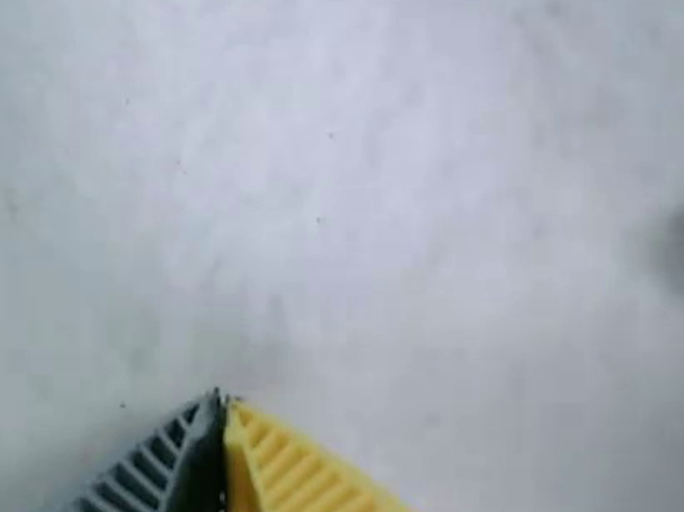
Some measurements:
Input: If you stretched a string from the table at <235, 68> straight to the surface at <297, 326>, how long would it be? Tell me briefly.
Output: About 2.2 inches.
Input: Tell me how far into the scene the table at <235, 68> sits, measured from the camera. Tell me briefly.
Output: The depth is 6.1 inches.
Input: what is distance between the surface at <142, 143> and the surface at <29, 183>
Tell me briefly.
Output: About 1.0 inches, straight-line.
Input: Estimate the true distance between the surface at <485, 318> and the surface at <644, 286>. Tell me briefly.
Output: ~1.2 inches
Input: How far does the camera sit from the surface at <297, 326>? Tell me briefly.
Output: Somewhere near 5.7 inches.
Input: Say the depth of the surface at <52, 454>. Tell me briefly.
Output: Estimated at 5.4 inches.
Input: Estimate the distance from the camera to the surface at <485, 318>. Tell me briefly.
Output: I'd say 5.8 inches.
